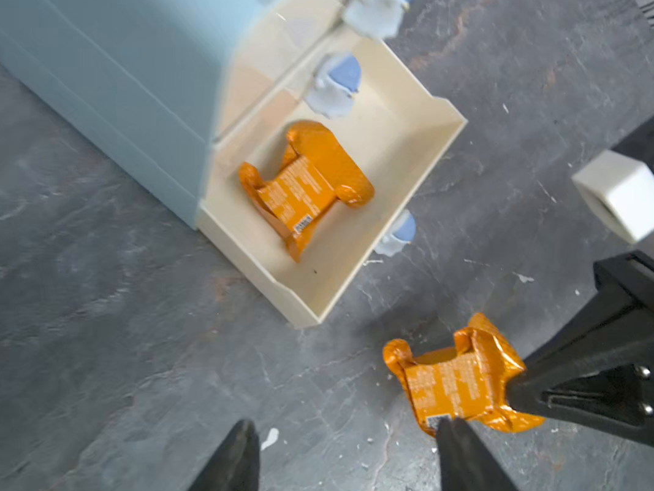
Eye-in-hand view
Estimate how far point 422,184 lies from point 393,217 in the physical scene.
(A) 35 cm (B) 4 cm (C) 9 cm (D) 18 cm
=> (C)
Point 588,388 to point 195,391, how far?
(A) 21 cm (B) 87 cm (C) 43 cm
=> (A)
Say how far point 142,304 is from point 475,467.
(A) 20 cm (B) 51 cm (C) 83 cm (D) 32 cm
=> (A)
How far does the camera sit from point 393,217?
(A) 12 cm (B) 24 cm
=> (B)
